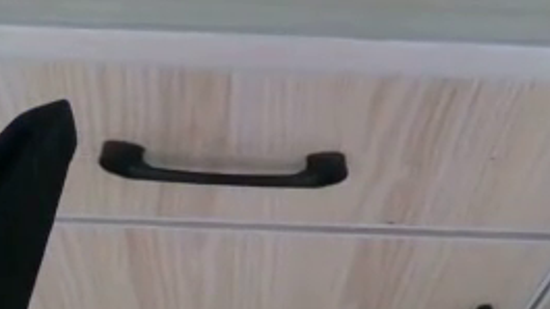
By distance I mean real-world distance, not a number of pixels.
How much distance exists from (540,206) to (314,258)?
14.6 centimetres

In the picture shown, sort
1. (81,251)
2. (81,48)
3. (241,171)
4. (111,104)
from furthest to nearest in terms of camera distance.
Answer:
(81,251) > (241,171) > (111,104) > (81,48)

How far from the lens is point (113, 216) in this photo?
418mm

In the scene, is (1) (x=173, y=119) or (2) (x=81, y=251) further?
(2) (x=81, y=251)

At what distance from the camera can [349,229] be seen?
42.6cm

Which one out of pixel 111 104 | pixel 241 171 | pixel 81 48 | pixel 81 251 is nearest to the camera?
pixel 81 48

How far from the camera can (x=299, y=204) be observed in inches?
16.01

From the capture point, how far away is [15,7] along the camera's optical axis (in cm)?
31.7

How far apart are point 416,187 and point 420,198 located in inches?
0.40

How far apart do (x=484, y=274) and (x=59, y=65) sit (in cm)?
31.1

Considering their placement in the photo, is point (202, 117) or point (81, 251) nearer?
point (202, 117)

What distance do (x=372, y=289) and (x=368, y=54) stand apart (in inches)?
8.65

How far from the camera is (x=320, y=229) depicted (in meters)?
0.426

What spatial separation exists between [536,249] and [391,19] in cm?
21.1

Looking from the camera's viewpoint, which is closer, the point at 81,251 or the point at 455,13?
the point at 455,13

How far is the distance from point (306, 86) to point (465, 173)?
0.375 ft

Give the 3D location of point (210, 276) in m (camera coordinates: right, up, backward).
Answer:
(-0.041, -0.085, -0.471)

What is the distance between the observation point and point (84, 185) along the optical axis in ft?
1.298

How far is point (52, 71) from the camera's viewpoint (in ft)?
1.081

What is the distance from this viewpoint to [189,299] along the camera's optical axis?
19.55 inches

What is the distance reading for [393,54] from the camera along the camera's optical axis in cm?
31.7

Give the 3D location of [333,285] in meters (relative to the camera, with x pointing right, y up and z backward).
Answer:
(0.044, -0.092, -0.477)

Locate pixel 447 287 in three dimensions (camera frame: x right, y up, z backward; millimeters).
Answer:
(125, -94, -479)
